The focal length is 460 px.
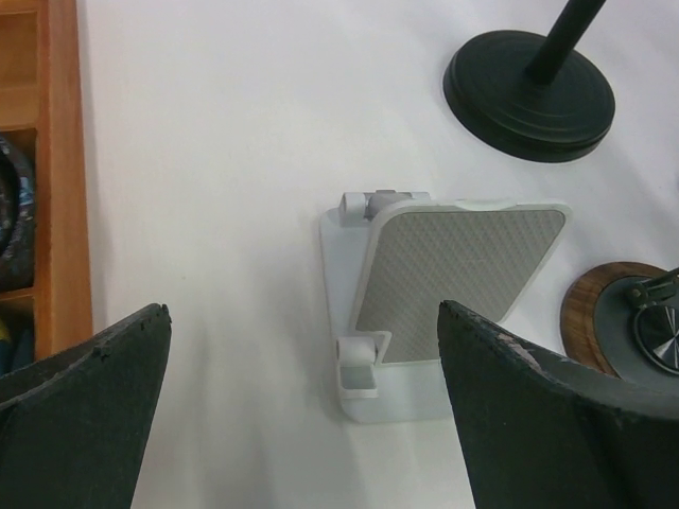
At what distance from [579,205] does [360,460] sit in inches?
7.81

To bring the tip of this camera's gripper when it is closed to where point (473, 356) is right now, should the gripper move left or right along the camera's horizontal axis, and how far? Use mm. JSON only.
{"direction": "right", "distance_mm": 46}

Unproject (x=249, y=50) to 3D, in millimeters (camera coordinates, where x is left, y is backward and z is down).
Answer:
(62, -312, -141)

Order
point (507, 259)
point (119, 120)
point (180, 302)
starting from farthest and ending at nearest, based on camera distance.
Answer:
point (119, 120) → point (180, 302) → point (507, 259)

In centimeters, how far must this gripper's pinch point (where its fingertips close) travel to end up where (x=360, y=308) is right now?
2.6

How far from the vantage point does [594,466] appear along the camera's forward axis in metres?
0.071

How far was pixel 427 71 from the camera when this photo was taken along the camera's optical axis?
0.325m

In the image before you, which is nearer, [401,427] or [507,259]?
[507,259]

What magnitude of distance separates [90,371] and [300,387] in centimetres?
12.4

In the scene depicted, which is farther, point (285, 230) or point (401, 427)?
point (285, 230)

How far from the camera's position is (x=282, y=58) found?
312 mm

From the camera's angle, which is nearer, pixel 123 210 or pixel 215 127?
pixel 123 210

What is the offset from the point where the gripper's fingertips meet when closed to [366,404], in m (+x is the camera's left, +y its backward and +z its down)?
(-0.023, -0.048, 0.045)

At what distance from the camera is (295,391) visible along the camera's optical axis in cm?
20.3

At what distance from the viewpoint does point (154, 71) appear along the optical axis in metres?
0.289

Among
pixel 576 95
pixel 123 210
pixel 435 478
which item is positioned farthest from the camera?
pixel 576 95

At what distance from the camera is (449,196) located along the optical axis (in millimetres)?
271

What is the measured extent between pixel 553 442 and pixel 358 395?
0.374 feet

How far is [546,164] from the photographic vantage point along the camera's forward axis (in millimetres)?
294

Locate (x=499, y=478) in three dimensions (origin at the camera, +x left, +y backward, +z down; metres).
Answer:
(-0.036, -0.104, 0.050)

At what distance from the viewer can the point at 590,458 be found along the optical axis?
0.236 ft

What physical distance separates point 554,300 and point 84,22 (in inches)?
13.66

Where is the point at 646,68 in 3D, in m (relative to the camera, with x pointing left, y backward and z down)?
(-0.232, -0.360, -0.141)

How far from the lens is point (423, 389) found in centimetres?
20.2

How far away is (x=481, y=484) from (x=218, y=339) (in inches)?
5.19

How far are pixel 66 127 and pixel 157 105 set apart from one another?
0.222 feet

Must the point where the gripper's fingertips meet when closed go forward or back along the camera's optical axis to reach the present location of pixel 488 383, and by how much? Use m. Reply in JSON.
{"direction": "back", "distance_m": 0.039}
